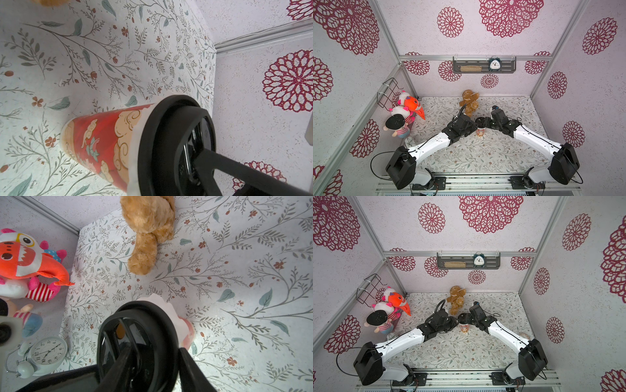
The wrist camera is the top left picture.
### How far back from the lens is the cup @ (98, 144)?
5.6in

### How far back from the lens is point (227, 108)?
27.5in

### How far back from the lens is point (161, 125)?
4.4in

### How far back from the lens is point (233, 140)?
25.4in

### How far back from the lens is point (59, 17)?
8.8in

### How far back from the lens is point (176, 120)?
4.4in

